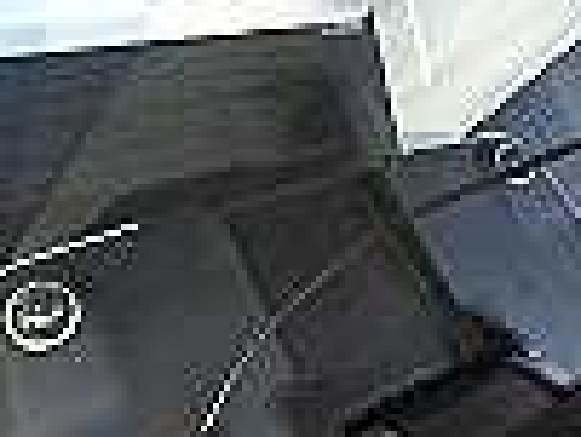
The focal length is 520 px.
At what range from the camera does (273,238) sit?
55.7 cm

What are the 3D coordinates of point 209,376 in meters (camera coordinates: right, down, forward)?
(-0.066, 0.130, 0.420)

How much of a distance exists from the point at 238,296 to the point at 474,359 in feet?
0.800

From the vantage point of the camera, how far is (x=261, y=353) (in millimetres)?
442

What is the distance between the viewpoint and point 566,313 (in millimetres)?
549

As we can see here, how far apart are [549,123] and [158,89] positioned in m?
0.831

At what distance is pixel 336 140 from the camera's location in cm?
93.3

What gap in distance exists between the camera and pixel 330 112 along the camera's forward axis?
95.3 centimetres

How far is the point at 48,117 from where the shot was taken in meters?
0.775

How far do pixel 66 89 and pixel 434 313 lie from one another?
0.638 m

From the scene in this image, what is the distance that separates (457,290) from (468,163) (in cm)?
18.1

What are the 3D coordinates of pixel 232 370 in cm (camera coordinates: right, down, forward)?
(-4.8, 12.8, 42.8)

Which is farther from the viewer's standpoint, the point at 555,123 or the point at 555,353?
the point at 555,123

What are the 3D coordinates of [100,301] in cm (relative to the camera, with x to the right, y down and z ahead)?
(-15.9, 7.0, 43.0)

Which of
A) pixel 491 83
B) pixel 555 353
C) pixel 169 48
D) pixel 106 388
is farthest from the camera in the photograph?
pixel 169 48

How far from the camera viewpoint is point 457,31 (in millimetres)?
763

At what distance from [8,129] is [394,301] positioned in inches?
23.54

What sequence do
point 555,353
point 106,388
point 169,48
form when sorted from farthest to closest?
point 169,48, point 555,353, point 106,388

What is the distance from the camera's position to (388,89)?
0.942m

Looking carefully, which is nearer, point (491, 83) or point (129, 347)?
point (129, 347)

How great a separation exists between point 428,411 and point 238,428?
0.148 meters

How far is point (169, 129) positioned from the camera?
83.4 centimetres

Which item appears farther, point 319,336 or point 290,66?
point 290,66
